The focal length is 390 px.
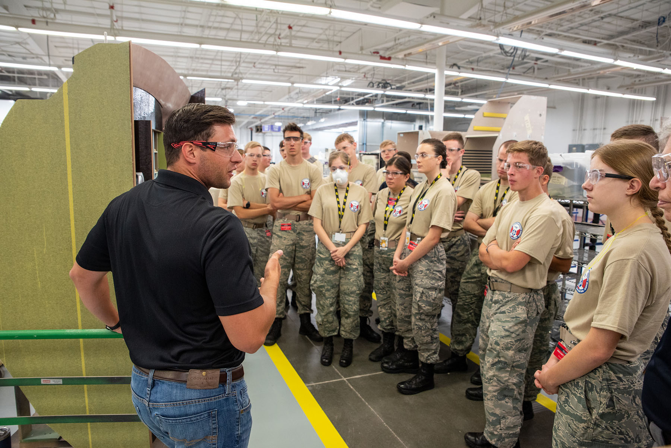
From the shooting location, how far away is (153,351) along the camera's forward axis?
1.25 m

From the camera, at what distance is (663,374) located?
3.72 feet

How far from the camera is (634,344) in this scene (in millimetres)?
1443

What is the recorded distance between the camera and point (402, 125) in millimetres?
21578

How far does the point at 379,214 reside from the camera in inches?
143

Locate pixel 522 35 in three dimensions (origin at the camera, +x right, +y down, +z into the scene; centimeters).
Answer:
(448, -450, 934)

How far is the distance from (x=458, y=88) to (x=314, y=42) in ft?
26.1

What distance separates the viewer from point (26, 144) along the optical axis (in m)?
1.82

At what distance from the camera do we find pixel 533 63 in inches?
484

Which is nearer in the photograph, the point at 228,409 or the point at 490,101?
the point at 228,409

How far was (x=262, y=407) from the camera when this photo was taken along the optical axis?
2857 millimetres

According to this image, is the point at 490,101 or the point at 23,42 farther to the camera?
the point at 23,42

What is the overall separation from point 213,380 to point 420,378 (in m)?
2.25

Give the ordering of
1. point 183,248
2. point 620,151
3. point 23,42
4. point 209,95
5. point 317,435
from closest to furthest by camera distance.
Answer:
point 183,248 < point 620,151 < point 317,435 < point 23,42 < point 209,95

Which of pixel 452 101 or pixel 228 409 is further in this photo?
pixel 452 101

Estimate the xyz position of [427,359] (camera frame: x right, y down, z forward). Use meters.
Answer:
(0.72, 1.06, 3.07)

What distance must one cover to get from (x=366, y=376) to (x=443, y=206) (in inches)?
61.8

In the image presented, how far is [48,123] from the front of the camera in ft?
5.98

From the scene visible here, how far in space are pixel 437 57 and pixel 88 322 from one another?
9.98 meters

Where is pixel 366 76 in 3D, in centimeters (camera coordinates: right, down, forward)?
(120, -560, 1488)

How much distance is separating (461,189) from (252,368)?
2.57 m

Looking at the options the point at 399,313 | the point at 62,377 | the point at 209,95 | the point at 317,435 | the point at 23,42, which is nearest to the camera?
the point at 62,377

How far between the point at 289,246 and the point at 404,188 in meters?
1.28
